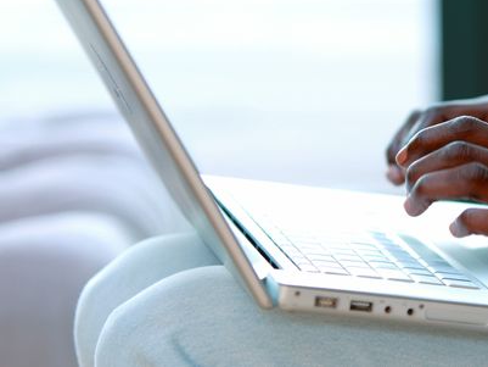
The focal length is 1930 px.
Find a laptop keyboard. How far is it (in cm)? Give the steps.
Pixel: (370, 257)
Edges: (265, 231), (480, 287)
Apparent size = sqrt((480 - 265)^2 + (287 - 231)^2) = 222 px
True size ≈ 12.5 cm
Distance from the camera = focal length * true size / apparent size = 1930 * 12.5 / 222 = 108.7 cm
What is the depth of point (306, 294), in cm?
98.6
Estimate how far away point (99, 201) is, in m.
1.59
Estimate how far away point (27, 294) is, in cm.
137.0
